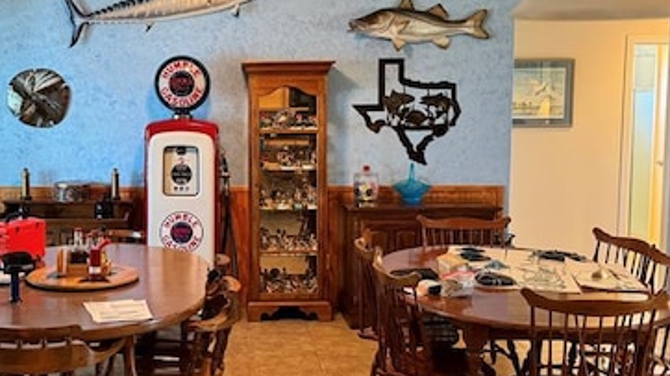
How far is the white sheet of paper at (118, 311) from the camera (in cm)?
302.1
